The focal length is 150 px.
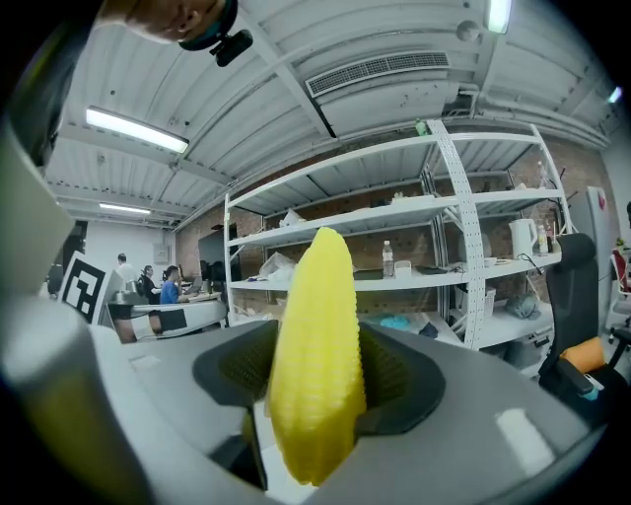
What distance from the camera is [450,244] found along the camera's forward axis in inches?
40.50

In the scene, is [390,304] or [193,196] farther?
[193,196]

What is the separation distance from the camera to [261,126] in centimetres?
146.3

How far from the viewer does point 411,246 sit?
121.2 centimetres

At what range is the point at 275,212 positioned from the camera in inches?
72.90

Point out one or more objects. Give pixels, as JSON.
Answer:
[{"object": "corn cob", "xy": [316, 375]}]

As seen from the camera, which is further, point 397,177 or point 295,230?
point 397,177

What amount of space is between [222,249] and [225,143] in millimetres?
1458

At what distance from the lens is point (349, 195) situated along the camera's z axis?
1448mm

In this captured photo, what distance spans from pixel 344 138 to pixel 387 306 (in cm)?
177.6

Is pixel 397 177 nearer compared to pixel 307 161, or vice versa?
pixel 397 177

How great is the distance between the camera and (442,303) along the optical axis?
1.01m

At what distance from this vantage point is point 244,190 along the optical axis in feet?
7.47

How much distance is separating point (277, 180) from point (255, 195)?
1.103ft

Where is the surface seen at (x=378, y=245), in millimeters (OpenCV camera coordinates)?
(578, -44, 1350)

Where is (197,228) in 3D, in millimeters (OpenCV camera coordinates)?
(-2964, -531, 3095)

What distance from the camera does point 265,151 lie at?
1.93m

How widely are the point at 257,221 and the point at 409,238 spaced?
1901mm
